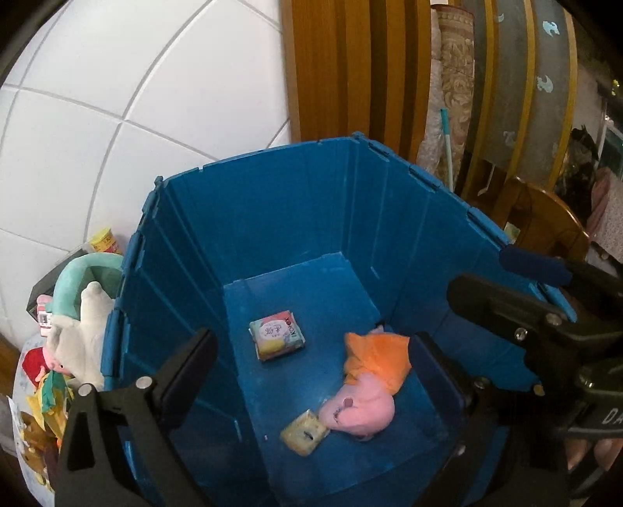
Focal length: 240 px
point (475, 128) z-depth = 80 cm
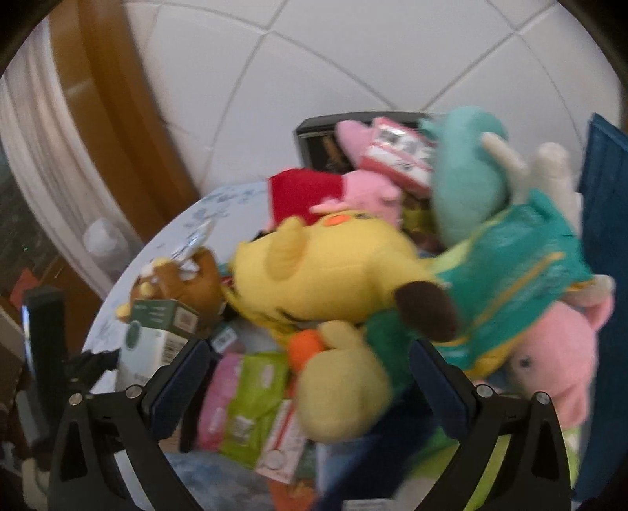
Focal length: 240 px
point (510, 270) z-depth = 10 cm
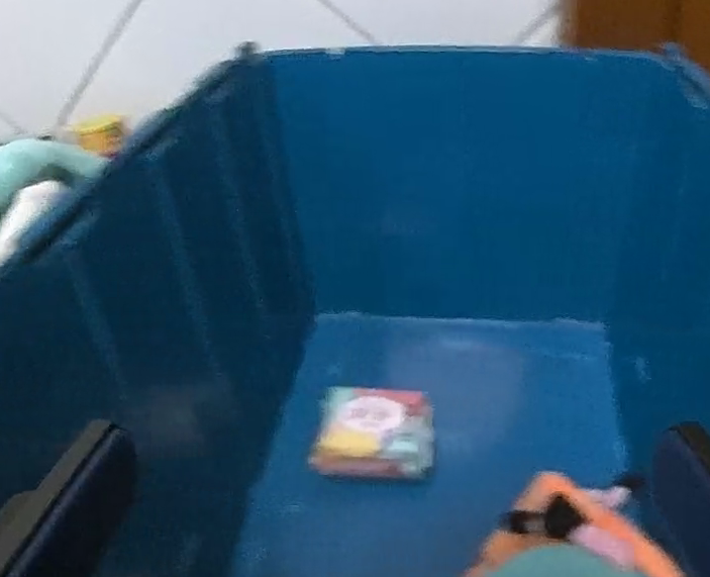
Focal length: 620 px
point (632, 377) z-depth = 50 cm
